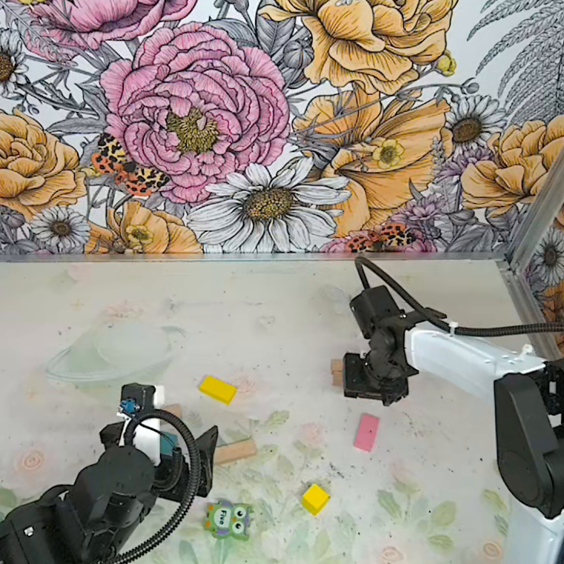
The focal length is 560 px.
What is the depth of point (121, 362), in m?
1.06
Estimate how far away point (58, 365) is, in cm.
106.6
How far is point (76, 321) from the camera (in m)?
1.13
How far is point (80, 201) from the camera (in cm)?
116.0
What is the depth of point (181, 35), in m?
0.91
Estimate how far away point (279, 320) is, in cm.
112.7
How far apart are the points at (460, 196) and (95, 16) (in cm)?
77.4
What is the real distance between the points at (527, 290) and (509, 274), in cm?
5.8
